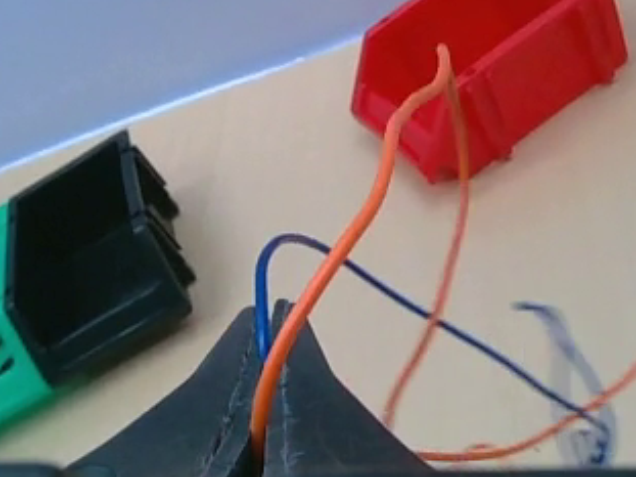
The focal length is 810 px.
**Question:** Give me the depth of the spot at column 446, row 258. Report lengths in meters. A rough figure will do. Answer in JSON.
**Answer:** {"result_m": 0.52}

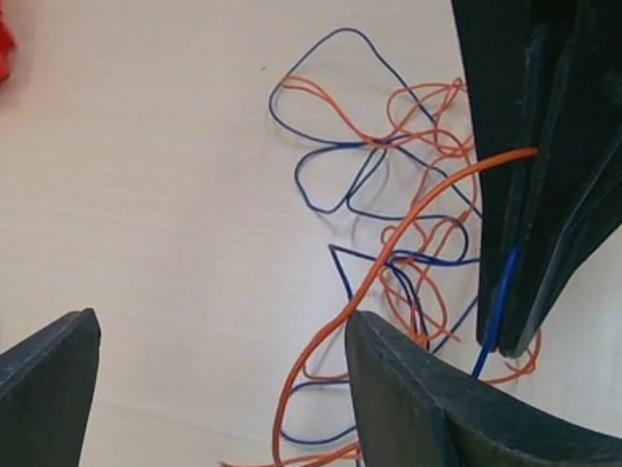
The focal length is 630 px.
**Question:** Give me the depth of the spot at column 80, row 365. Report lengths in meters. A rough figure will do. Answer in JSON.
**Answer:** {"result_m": 0.13}

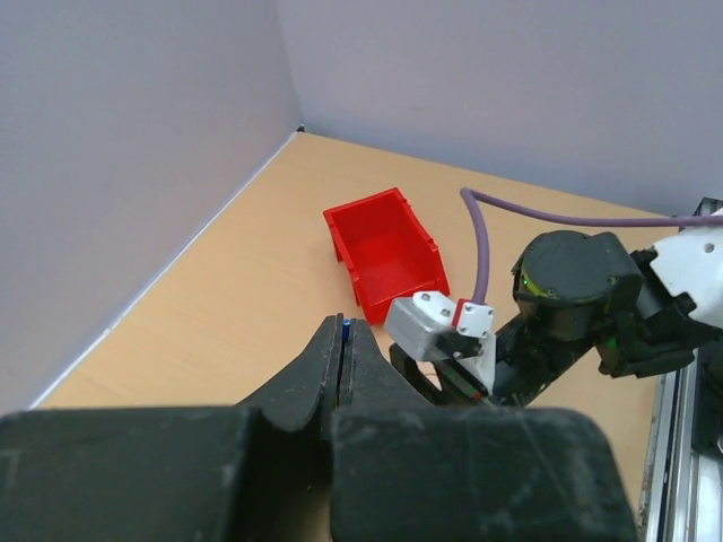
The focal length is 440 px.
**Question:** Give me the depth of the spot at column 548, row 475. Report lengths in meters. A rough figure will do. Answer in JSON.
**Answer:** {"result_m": 0.03}

